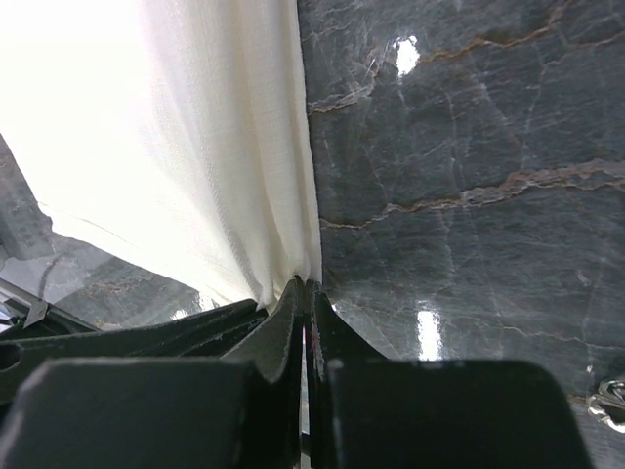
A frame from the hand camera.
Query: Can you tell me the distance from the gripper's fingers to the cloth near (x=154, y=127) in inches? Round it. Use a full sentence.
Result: From the fingertips, the distance to the cloth comes to 4 inches.
